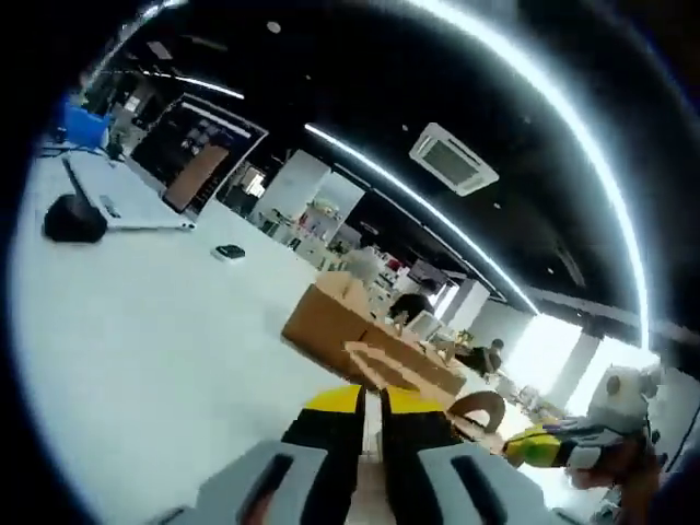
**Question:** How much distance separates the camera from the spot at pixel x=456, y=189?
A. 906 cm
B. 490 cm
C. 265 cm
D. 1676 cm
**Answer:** C

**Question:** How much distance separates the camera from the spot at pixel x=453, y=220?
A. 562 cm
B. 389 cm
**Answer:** B

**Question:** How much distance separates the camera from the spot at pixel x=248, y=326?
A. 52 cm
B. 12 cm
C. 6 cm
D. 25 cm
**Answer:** D

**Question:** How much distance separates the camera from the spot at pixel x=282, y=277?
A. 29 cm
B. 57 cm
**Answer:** B

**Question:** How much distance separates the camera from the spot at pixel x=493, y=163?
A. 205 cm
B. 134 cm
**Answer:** A

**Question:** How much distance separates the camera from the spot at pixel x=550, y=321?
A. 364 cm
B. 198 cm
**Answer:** A

